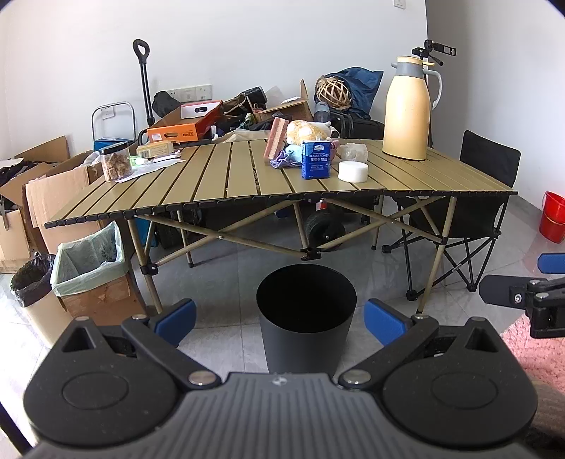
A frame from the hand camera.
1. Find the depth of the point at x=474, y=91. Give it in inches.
70.9 in from the camera.
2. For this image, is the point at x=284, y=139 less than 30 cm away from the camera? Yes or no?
no
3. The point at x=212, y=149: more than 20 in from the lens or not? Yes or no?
yes
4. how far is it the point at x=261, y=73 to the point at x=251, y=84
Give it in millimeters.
It's about 84 mm.
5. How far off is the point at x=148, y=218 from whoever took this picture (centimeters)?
The camera is 51.6 cm from the point at x=148, y=218.
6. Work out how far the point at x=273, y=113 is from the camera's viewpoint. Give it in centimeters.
Somewhere near 107.1 cm.
